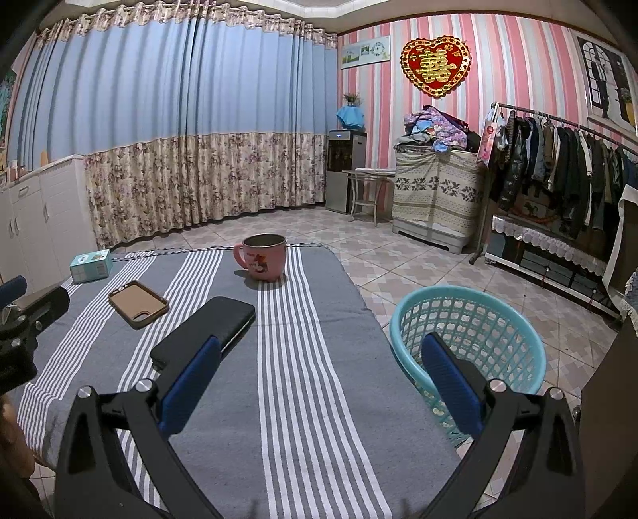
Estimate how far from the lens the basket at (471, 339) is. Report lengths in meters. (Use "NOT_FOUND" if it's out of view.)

About 0.38 m.

